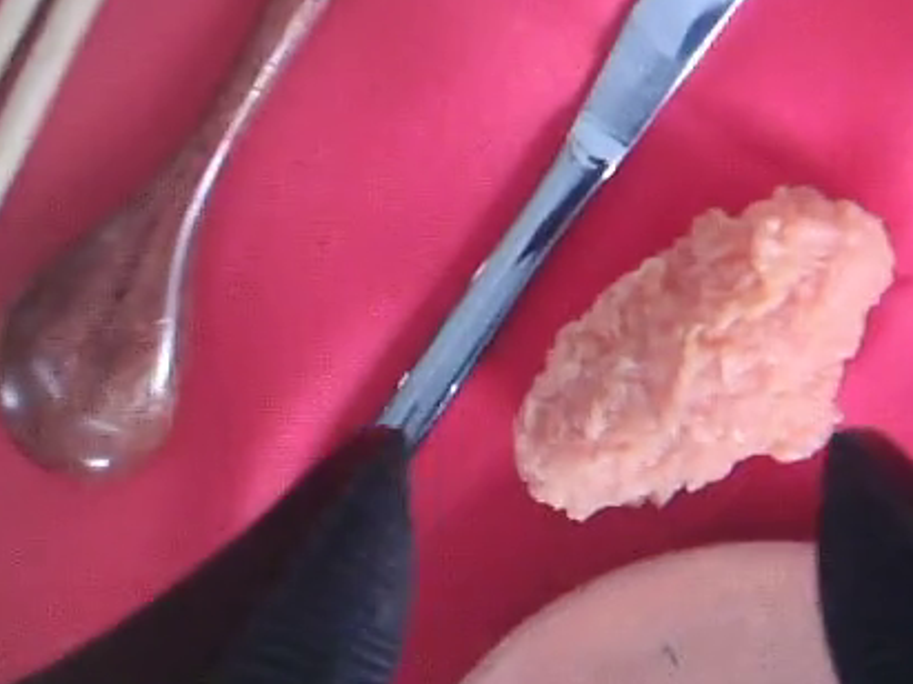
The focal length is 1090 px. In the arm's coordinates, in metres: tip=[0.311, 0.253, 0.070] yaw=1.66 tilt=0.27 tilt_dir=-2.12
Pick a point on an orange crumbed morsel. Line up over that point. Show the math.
Orange crumbed morsel: pixel (700, 367)
Where the gripper would land: (692, 347)
Error right in the image ≈ 0.002 m
Error up in the image ≈ -0.003 m
Image right, in the arm's axes = (cos(yaw), sin(yaw)) = (cos(1.66), sin(1.66)) = (-0.089, 0.996)
Image up, in the arm's axes = (-sin(yaw), cos(yaw)) = (-0.996, -0.089)
Move = error right × image right + error up × image up = 0.002 × (-0.089, 0.996) + (-0.003) × (-0.996, -0.089) = (0.003, 0.002) m
New position = tip + move = (0.311, 0.253) + (0.003, 0.002) = (0.314, 0.255) m
Length of the move = √(0.003² + 0.002²) = 0.004 m
Lined up before the move (within 0.02 m)? 0.004 < 0.02, so yes
